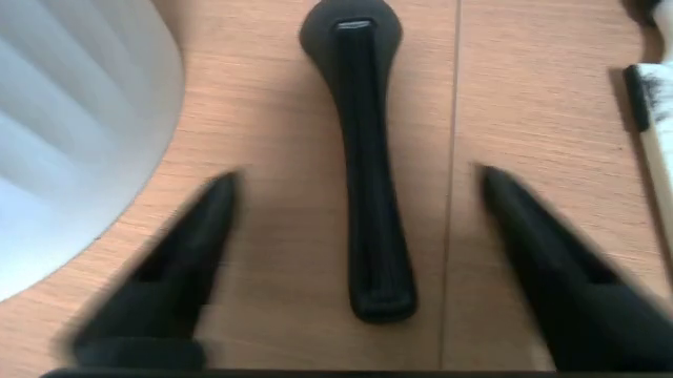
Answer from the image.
front-most of the point at (20, 79), the point at (415, 18) = the point at (20, 79)
front-most of the point at (204, 27), the point at (77, 32) = the point at (77, 32)
front-most of the point at (78, 111), the point at (413, 43) = the point at (78, 111)
the point at (401, 40) depth (from camera) = 16 centimetres
the point at (204, 27) / the point at (77, 32) distance = 7 centimetres
